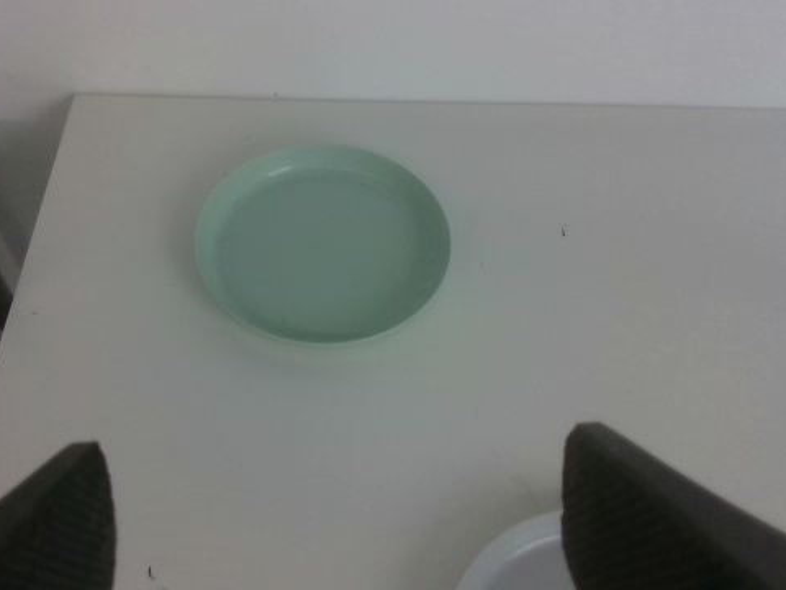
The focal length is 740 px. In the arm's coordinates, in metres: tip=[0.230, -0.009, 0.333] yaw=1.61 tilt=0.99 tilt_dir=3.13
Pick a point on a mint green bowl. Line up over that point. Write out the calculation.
Mint green bowl: at (323, 246)
Where the gripper would land: below the picture
Error right in the picture ≈ 0.019 m
Error up in the picture ≈ 0.314 m
Picture right, in the arm's axes = (cos(yaw), sin(yaw)) = (cos(1.61), sin(1.61)) = (-0.039, 0.999)
Picture up, in the arm's axes = (-sin(yaw), cos(yaw)) = (-0.999, -0.039)
Move = error right × picture right + error up × picture up = 0.019 × (-0.039, 0.999) + 0.314 × (-0.999, -0.039) = (-0.314, 0.007) m
Target = tip + move = (0.230, -0.009) + (-0.314, 0.007) = (-0.084, -0.002) m
Distance to move = √((-0.314)² + 0.007²) = 0.314 m
Lined up before the move (within 0.02 m)? 0.314 ≥ 0.02, so no
